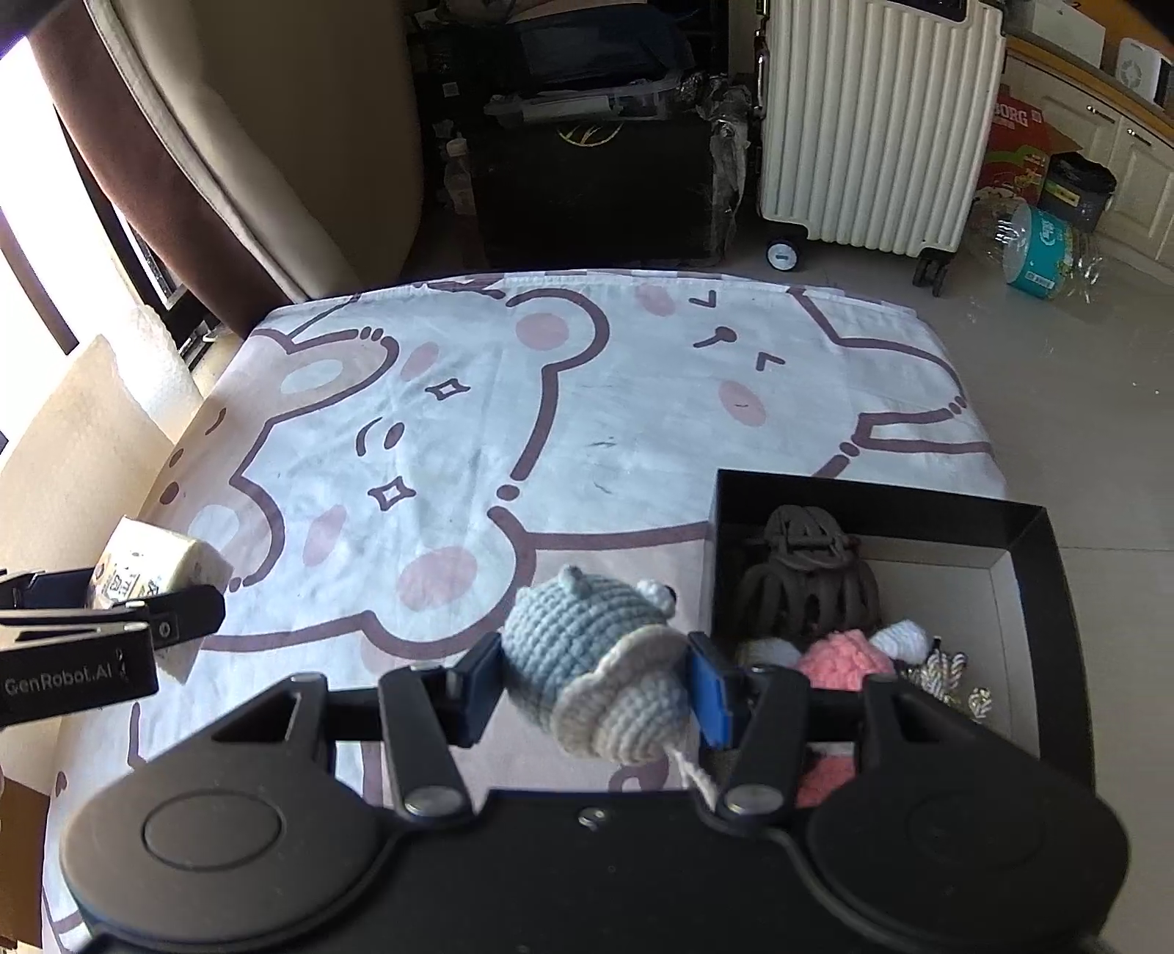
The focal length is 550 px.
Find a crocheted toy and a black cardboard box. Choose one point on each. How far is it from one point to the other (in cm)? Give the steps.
Crocheted toy: at (593, 650), depth ≈ 11.8 cm
Black cardboard box: at (968, 568), depth ≈ 28.4 cm
Difference across the image ≈ 23.2 cm
Depth difference = 28.4 − 11.8 = 16.6 cm
Distance = √(difference across the image² + depth difference²) = √(23.2² + 16.6²) = 28.5 cm
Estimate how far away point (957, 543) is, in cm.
27.1
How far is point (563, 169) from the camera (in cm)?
64.4
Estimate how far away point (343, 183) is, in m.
0.526
